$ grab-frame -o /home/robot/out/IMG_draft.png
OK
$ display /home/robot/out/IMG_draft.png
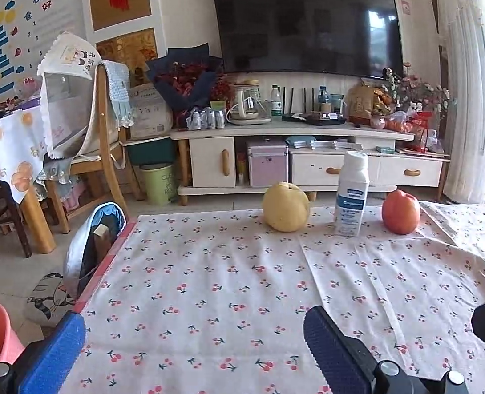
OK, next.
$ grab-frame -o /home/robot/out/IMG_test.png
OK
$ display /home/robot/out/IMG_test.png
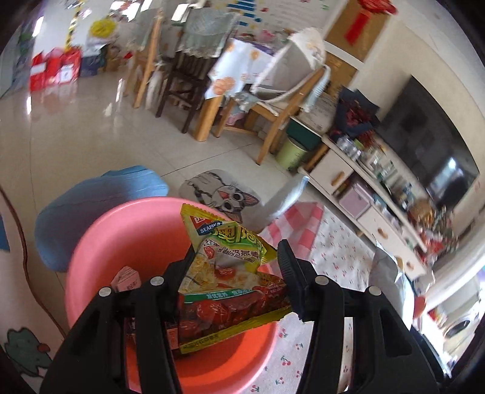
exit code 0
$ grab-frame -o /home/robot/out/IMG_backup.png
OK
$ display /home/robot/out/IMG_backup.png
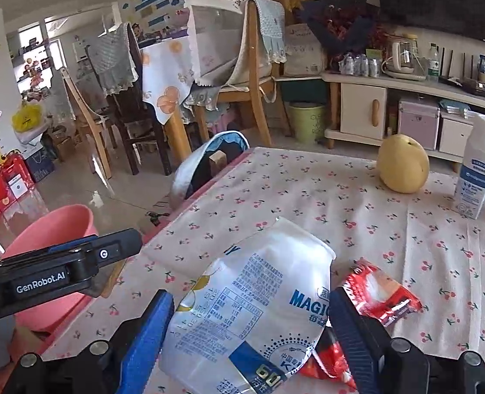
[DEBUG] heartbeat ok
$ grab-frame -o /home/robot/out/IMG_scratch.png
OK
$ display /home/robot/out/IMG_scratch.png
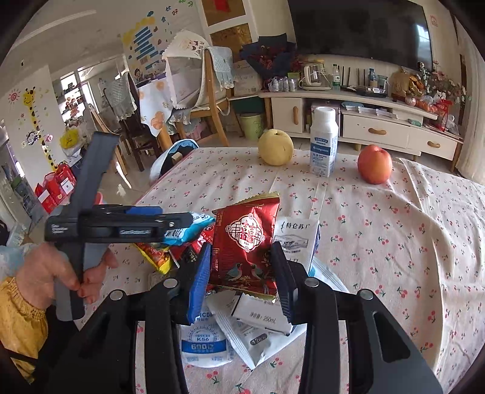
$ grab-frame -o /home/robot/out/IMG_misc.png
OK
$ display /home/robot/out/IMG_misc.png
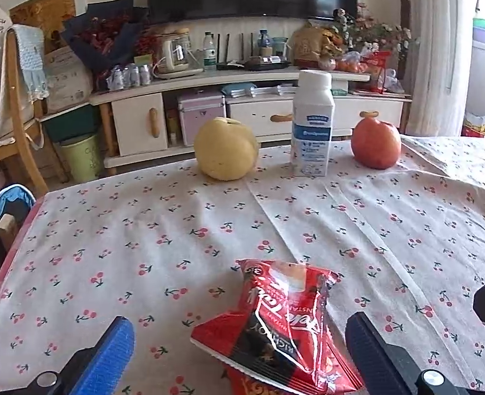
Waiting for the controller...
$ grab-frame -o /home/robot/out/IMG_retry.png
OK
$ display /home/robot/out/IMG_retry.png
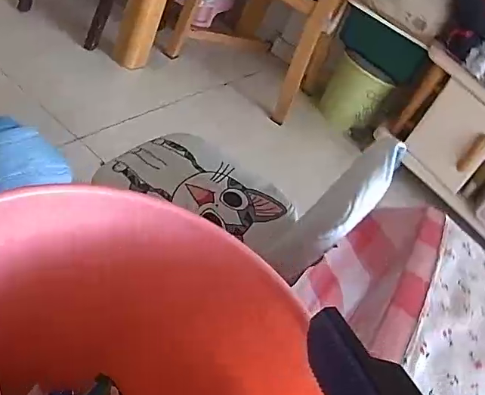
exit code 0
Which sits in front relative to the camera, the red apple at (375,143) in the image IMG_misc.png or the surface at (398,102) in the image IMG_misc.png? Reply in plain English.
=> The red apple at (375,143) in the image IMG_misc.png, by the look of it.
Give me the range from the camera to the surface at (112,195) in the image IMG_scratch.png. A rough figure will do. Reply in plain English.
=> About 5 feet from the camera.
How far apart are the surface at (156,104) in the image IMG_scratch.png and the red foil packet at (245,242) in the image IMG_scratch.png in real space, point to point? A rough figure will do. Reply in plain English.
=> Estimated: 5 feet.
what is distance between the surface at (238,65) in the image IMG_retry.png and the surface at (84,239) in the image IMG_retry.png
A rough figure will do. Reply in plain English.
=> About 5 feet apart.
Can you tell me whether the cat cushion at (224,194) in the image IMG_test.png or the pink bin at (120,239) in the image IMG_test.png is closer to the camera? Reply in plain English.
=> The pink bin, by the look of it.
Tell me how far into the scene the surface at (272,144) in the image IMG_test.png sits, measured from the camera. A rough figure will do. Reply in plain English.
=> Somewhere near 5 feet.
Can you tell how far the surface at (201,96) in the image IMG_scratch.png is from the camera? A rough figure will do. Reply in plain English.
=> The camera is 4 feet from the surface at (201,96) in the image IMG_scratch.png.
